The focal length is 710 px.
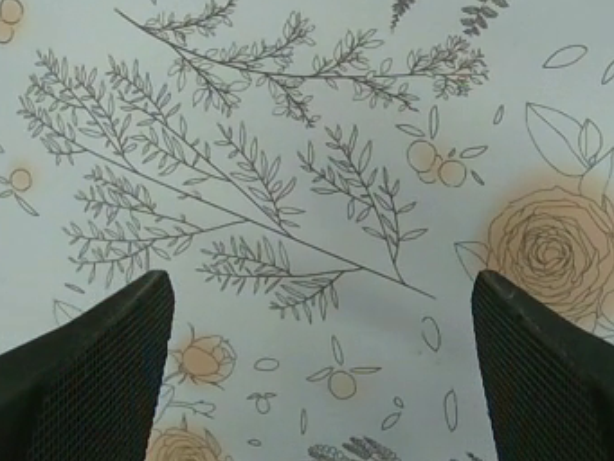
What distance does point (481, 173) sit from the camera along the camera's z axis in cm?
20.7

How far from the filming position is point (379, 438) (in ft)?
0.74

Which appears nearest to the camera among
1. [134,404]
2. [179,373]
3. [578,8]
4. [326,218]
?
[134,404]

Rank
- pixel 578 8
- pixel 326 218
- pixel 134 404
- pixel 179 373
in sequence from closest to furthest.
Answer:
1. pixel 134 404
2. pixel 578 8
3. pixel 326 218
4. pixel 179 373

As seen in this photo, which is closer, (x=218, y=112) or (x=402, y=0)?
(x=402, y=0)

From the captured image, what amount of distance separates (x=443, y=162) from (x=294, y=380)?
0.09 m

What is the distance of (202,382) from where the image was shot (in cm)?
24.1

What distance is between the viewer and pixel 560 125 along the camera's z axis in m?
0.20

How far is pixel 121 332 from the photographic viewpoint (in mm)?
116

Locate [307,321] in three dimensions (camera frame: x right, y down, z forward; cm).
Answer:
(0.0, 2.9, 22.8)

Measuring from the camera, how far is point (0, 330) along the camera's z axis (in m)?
0.26

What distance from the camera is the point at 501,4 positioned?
199mm

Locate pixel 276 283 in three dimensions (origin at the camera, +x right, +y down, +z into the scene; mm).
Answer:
(-10, 17, 229)

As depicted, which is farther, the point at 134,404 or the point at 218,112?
the point at 218,112

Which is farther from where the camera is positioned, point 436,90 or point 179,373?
point 179,373

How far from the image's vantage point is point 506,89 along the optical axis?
0.663 ft

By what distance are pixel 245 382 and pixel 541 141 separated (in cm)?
12.1

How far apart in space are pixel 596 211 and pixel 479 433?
0.249 ft

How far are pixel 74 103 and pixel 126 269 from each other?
0.06m

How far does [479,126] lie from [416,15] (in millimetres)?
38

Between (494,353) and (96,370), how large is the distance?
71mm

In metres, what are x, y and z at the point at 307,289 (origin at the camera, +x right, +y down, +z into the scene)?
(0.000, 0.018, 0.226)

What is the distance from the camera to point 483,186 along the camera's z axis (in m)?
0.21
